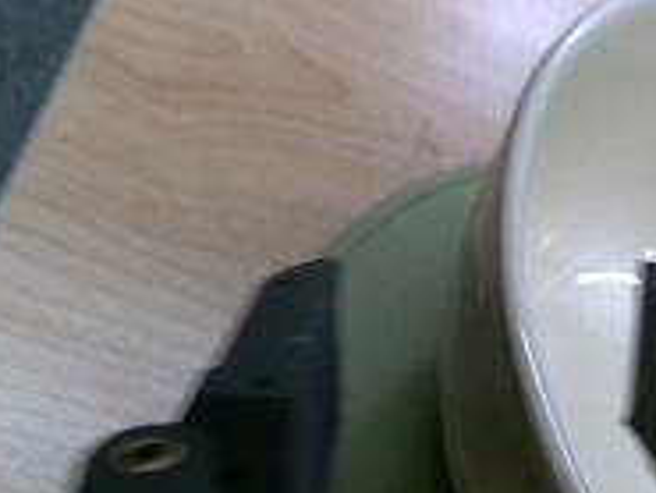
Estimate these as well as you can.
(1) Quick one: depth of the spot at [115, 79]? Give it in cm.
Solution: 16.2 centimeters.
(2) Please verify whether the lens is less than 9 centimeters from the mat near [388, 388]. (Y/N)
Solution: N.
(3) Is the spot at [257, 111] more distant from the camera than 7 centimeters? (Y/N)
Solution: Y.
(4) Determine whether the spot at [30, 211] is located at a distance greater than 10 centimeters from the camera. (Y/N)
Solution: Y.
